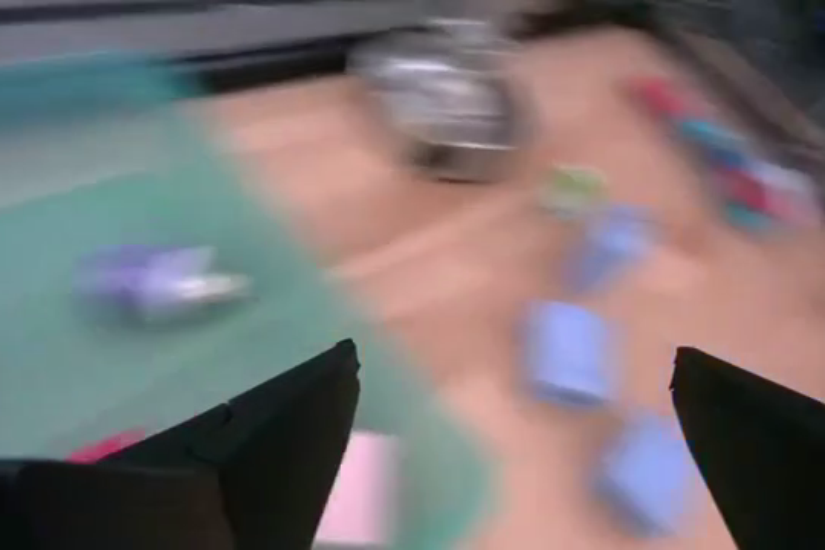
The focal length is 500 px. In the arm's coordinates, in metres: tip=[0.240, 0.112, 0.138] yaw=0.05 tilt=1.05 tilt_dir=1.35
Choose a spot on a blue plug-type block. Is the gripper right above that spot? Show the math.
Blue plug-type block: at (566, 344)
Spot straight below the gripper: (369, 493)
Error right in the image ≈ 0.103 m
Error up in the image ≈ 0.089 m
Image right, in the arm's axes = (cos(yaw), sin(yaw)) = (cos(0.05), sin(0.05)) = (0.999, 0.050)
Image up, in the arm's axes = (-sin(yaw), cos(yaw)) = (-0.050, 0.999)
Move = error right × image right + error up × image up = 0.103 × (0.999, 0.050) + 0.089 × (-0.050, 0.999) = (0.098, 0.094) m
Goal = tip + move = (0.240, 0.112) + (0.098, 0.094) = (0.338, 0.206) m
Distance to move = √(0.098² + 0.094²) = 0.136 m
Lined up (within 0.02 m)? 0.136 ≥ 0.02, so no
